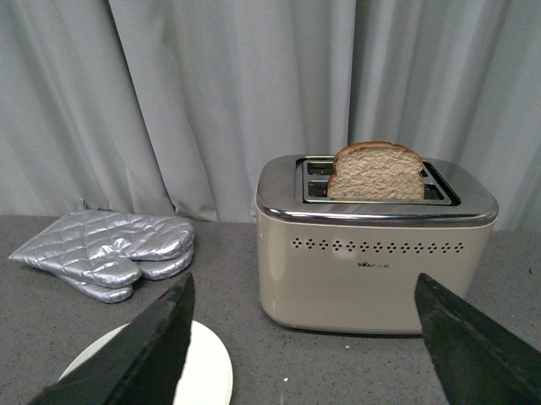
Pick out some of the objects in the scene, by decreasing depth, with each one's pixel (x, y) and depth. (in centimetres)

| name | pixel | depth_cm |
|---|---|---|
| gray curtain | [179, 107] | 52.8 |
| silver oven mitt | [98, 253] | 49.5 |
| white plate | [206, 379] | 36.3 |
| beige toaster | [325, 263] | 34.6 |
| bread slice | [377, 170] | 34.2 |

